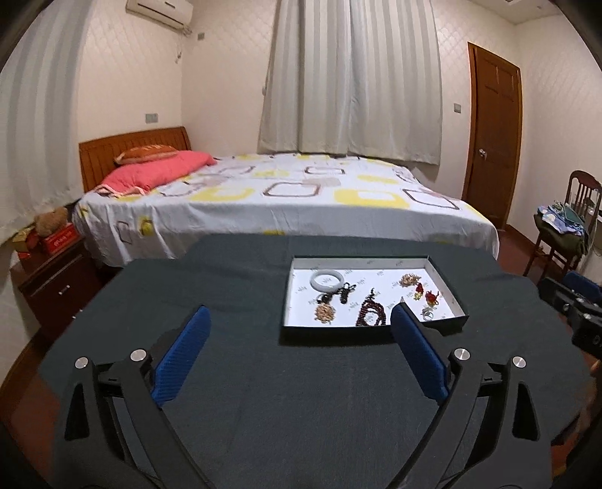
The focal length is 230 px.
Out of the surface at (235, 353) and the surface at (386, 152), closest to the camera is the surface at (235, 353).
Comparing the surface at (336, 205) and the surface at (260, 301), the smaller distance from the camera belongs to the surface at (260, 301).
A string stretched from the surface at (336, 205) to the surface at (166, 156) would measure 1.266 m.
